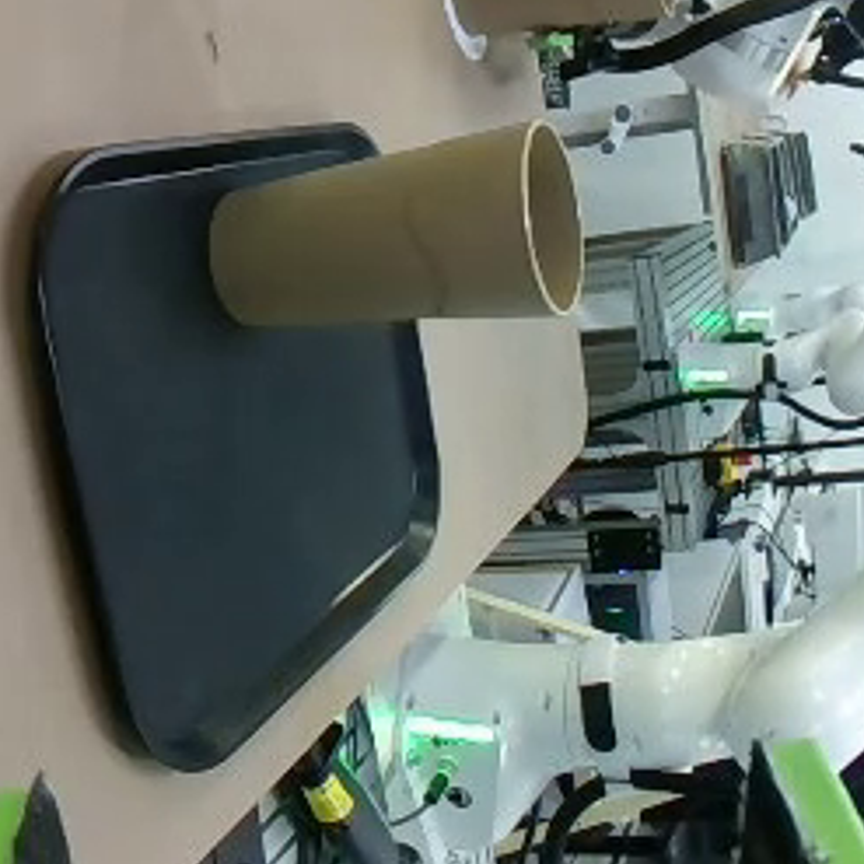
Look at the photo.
Please state whether the black tray @ (246,463) is down or up from the brown cup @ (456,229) in the image frame.
Answer:
Down
To reach the brown cup, does the black tray @ (246,463) need to go left or right, judging by the image?
Answer:
Right
I need to know whether the brown cup is too wide for fingers that open to 0.2 meters. Is it?
Answer:
No
